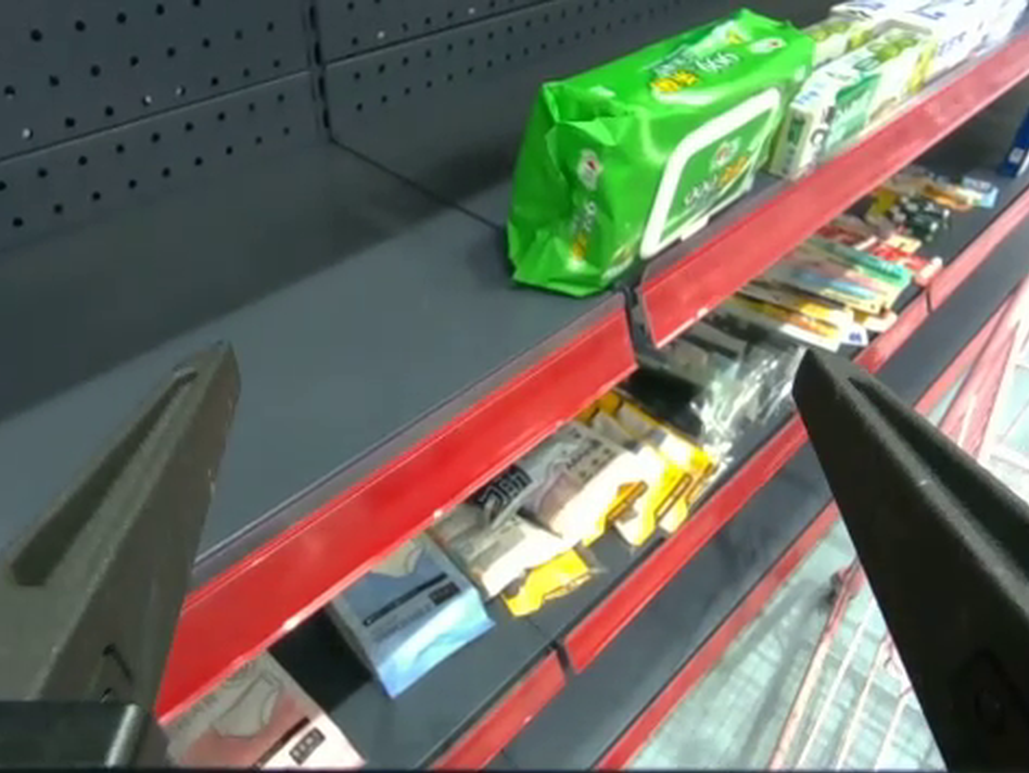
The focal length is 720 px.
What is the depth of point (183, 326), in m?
0.400
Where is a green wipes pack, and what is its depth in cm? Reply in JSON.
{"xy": [650, 131], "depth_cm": 33.9}
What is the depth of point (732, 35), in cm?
42.3
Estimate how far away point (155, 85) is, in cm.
49.0
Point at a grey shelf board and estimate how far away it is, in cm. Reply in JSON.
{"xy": [7, 357], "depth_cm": 38.7}
